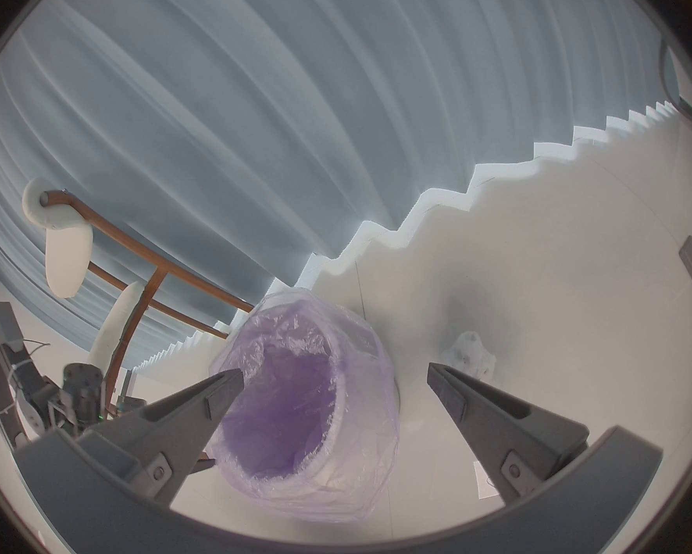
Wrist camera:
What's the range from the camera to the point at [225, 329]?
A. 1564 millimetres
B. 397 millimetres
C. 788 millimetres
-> C.
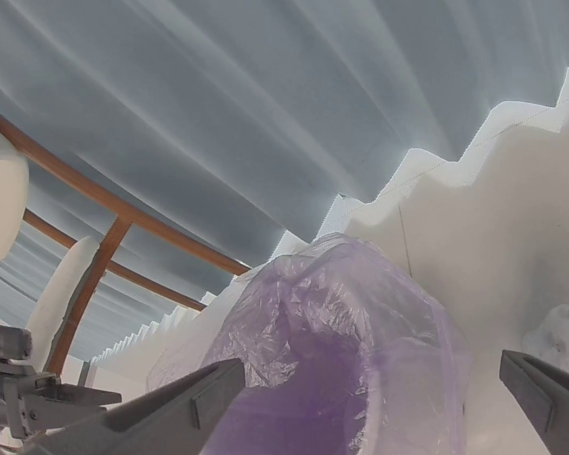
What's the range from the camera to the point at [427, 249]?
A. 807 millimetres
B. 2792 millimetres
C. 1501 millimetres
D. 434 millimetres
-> D.
